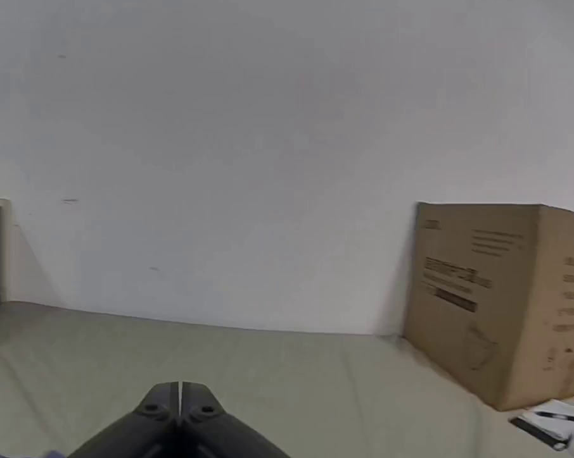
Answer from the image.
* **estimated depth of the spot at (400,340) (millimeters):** 1274
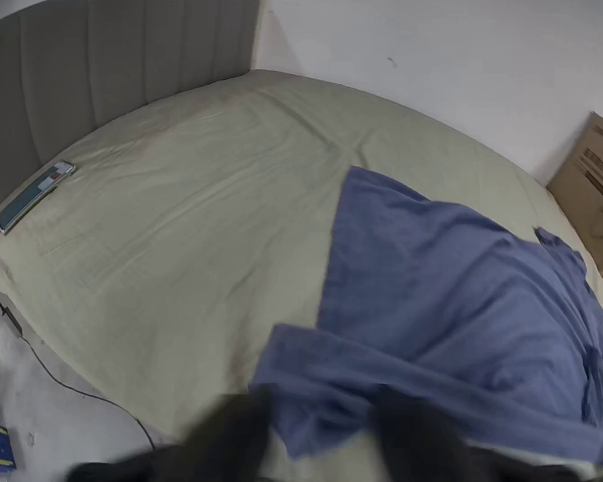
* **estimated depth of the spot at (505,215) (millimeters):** 436
